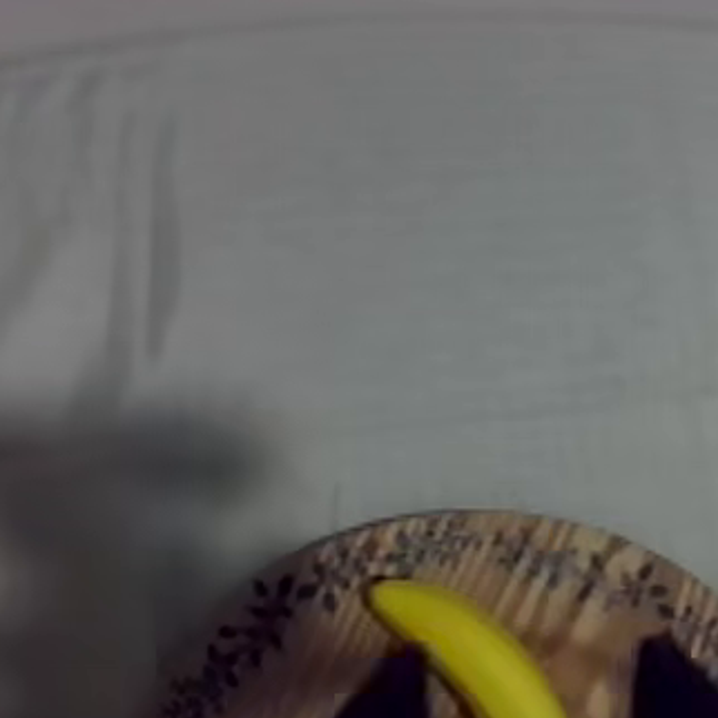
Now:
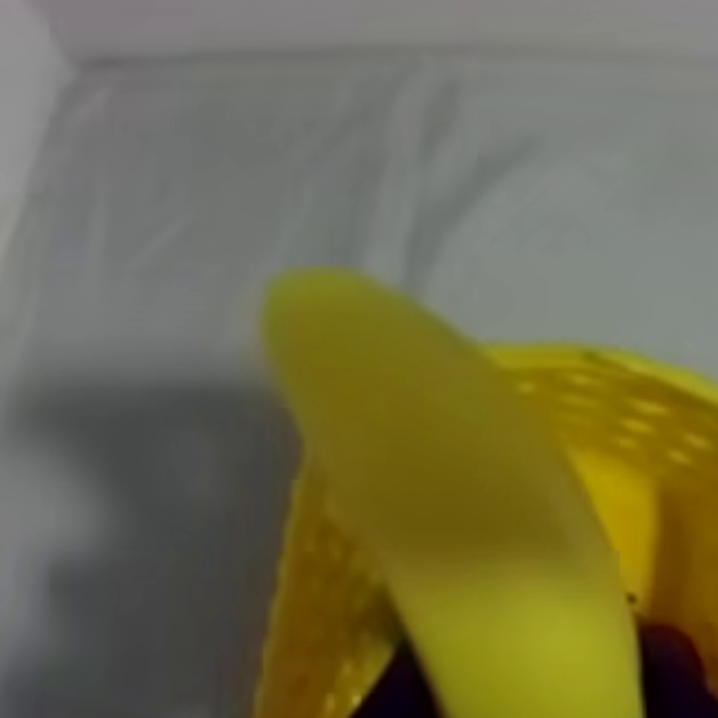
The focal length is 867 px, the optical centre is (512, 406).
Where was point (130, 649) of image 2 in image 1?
out of view
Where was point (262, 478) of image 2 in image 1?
out of view
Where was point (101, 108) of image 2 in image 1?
out of view
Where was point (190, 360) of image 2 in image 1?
out of view
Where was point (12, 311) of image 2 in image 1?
out of view
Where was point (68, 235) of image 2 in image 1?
out of view
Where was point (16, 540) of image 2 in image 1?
out of view
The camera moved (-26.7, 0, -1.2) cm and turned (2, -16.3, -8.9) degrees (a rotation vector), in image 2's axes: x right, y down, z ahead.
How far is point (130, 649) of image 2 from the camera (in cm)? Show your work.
Same point in image 1: out of view, so can't triangulate
Depth ≈ 39.5 cm
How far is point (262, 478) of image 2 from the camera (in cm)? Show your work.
Same point in image 1: out of view, so can't triangulate
Depth ≈ 41.2 cm
